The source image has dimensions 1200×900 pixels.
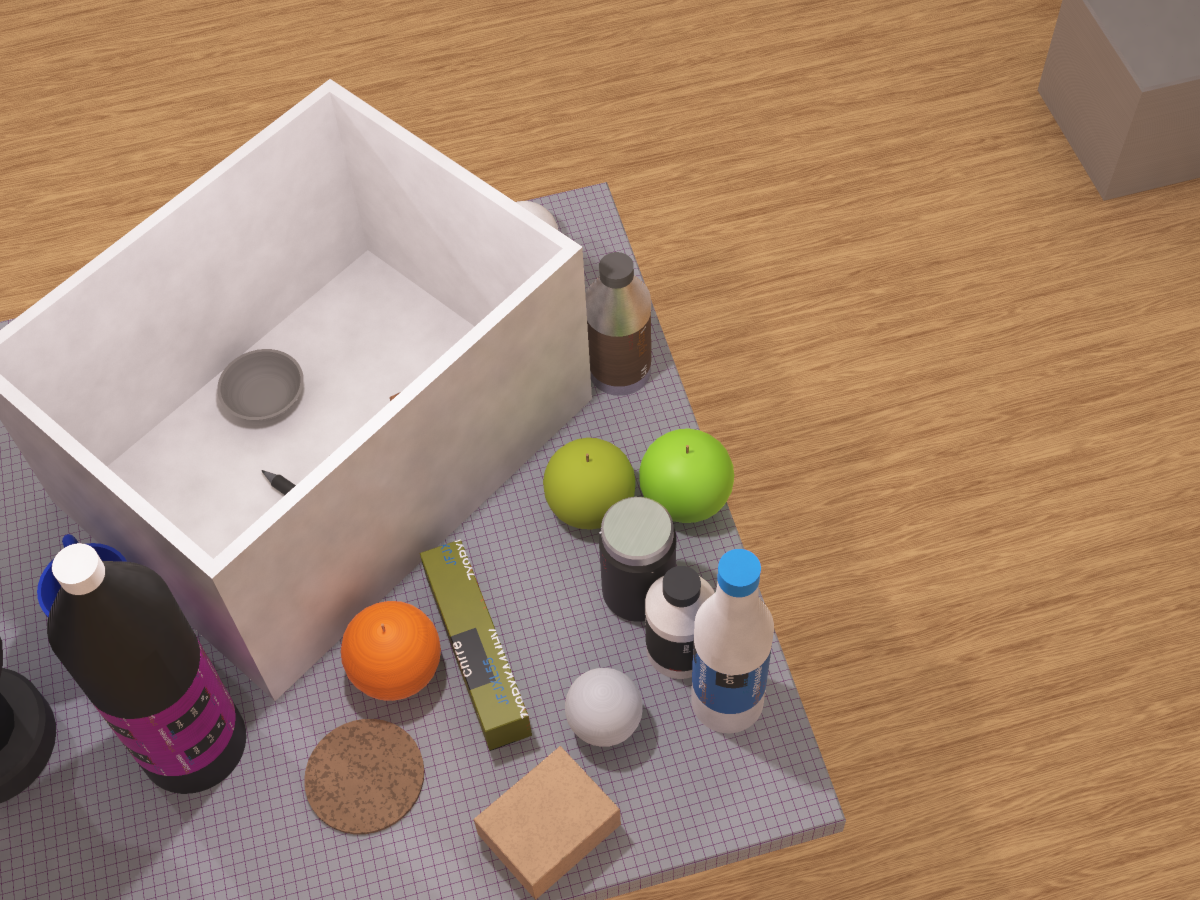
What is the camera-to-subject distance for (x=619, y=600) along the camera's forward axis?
4.312 feet

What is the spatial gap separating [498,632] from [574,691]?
116mm

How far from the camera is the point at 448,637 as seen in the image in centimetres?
133.3

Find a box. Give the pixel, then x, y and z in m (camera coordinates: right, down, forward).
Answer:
[548, 822], at (-0.040, 0.287, 1.214)

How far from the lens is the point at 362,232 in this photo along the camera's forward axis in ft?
5.074

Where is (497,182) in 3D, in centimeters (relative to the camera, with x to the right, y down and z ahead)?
(-16.3, -42.5, 249.8)

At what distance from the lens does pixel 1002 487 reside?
2169 mm

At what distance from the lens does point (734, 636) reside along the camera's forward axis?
3.789ft

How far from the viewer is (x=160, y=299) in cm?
136.9

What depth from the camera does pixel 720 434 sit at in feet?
7.318

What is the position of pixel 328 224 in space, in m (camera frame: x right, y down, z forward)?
(-0.258, -0.214, 1.496)

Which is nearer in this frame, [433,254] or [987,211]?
[433,254]

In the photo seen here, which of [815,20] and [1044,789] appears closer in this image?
[1044,789]

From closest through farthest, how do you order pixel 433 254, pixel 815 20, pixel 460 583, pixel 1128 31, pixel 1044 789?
pixel 460 583, pixel 433 254, pixel 1044 789, pixel 1128 31, pixel 815 20

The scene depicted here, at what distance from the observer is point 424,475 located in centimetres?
129.5

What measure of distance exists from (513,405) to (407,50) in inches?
58.37

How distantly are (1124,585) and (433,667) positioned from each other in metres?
1.153

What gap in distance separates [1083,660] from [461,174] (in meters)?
1.135
